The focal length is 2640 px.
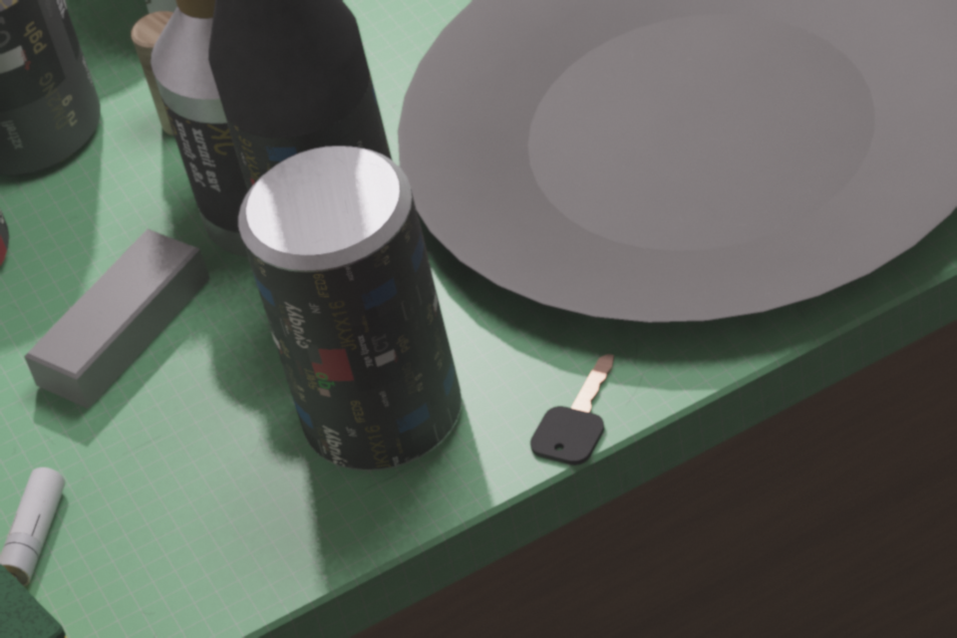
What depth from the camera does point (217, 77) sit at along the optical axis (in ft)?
3.35

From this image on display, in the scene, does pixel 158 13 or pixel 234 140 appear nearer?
pixel 234 140

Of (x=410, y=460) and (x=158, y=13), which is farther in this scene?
(x=158, y=13)

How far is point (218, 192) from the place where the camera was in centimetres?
112.5

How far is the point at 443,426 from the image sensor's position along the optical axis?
1.05 metres

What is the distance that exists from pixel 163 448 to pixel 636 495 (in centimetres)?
120.6

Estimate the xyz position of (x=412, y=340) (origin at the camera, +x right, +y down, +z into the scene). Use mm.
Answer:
(-25, 8, 1009)

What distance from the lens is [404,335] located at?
100.4 cm

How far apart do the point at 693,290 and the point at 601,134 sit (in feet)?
0.39

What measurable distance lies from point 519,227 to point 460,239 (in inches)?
1.10

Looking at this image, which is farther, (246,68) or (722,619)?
(722,619)

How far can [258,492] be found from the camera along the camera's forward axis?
1055 millimetres

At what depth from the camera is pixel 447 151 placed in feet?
3.79

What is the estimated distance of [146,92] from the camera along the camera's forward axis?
4.068 ft

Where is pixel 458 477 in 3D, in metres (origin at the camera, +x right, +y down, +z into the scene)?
(-0.008, 0.062, 1.044)

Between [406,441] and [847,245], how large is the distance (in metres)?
0.20

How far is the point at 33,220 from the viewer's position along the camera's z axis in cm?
119.0
